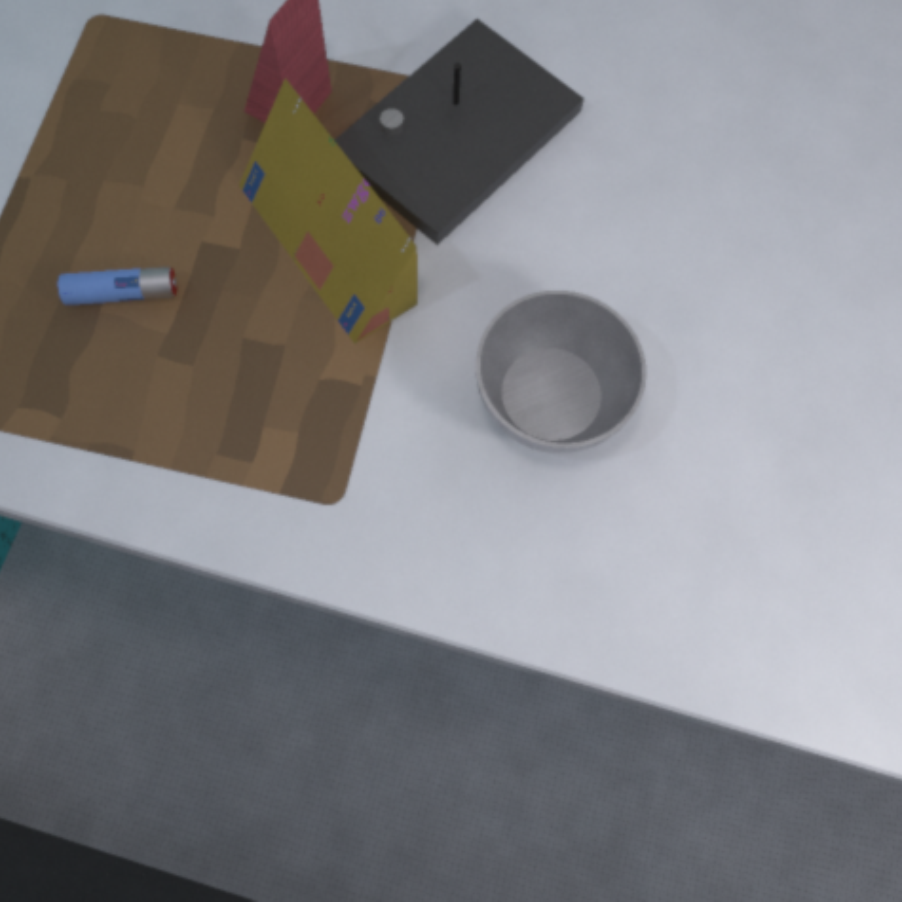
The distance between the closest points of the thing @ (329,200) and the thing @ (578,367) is 5.2 cm.
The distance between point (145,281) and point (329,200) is 11.9 cm.
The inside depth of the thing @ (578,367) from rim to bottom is 3.9 cm.
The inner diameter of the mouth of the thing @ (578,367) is 8.8 cm.
